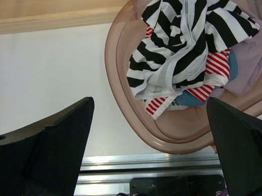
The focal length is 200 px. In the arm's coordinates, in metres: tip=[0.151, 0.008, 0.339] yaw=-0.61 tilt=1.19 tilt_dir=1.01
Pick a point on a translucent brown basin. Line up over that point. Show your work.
Translucent brown basin: at (114, 38)
Where the gripper would land: (168, 126)
Error right in the picture ≈ -0.104 m
Error up in the picture ≈ 0.176 m
Picture right, in the arm's axes = (cos(yaw), sin(yaw)) = (cos(-0.61), sin(-0.61)) = (0.820, -0.573)
Picture up, in the arm's axes = (-sin(yaw), cos(yaw)) = (0.573, 0.820)
Move = error right × picture right + error up × picture up = -0.104 × (0.820, -0.573) + 0.176 × (0.573, 0.820) = (0.016, 0.204) m
New position = tip + move = (0.151, 0.008) + (0.016, 0.204) = (0.167, 0.212) m
Length of the move = √(0.016² + 0.204²) = 0.205 m
Lined up already (within 0.02 m)? 0.205 ≥ 0.02, so no
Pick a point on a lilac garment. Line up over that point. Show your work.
Lilac garment: at (259, 54)
Where the gripper would land: (168, 126)
Error right in the picture ≈ 0.206 m
Error up in the picture ≈ 0.154 m
Picture right, in the arm's axes = (cos(yaw), sin(yaw)) = (cos(-0.61), sin(-0.61)) = (0.820, -0.573)
Picture up, in the arm's axes = (-sin(yaw), cos(yaw)) = (0.573, 0.820)
Move = error right × picture right + error up × picture up = 0.206 × (0.820, -0.573) + 0.154 × (0.573, 0.820) = (0.257, 0.008) m
New position = tip + move = (0.151, 0.008) + (0.257, 0.008) = (0.408, 0.016) m
Length of the move = √(0.257² + 0.008²) = 0.257 m
Lined up already (within 0.02 m)? 0.257 ≥ 0.02, so no
